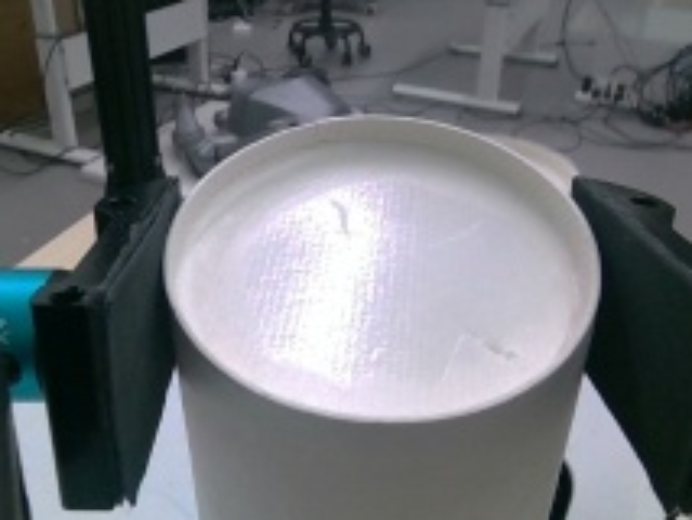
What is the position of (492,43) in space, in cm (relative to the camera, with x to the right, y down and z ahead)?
(52.8, -78.7, 255.4)

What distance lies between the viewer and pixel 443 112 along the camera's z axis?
8.581 ft

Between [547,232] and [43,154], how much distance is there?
7.604 feet

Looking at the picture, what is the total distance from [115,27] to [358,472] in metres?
1.310

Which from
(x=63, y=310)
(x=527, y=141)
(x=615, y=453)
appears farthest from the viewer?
(x=527, y=141)

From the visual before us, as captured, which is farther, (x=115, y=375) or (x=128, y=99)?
(x=128, y=99)

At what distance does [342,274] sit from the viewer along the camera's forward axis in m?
0.093

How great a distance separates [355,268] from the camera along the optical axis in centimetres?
9.4

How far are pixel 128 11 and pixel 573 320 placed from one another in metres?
1.301

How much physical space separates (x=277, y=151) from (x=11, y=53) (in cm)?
263.6

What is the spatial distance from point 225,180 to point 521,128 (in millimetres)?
2517

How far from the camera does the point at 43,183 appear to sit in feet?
6.685

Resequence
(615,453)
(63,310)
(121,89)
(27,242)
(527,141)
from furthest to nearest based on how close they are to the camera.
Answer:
(527,141), (27,242), (121,89), (615,453), (63,310)

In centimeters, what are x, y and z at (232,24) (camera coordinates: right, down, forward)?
(-58.3, -120.2, 351.7)

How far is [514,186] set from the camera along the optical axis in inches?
4.09

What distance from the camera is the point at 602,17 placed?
373.1cm

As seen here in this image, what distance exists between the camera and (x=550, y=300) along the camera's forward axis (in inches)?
3.56

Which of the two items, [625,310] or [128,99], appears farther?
[128,99]

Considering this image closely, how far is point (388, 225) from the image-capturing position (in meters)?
0.099

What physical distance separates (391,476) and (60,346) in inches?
1.53

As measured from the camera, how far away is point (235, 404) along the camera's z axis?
3.24 inches

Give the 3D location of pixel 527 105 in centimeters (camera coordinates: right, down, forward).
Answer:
(69.3, -59.4, 271.2)

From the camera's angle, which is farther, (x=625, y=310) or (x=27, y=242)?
(x=27, y=242)
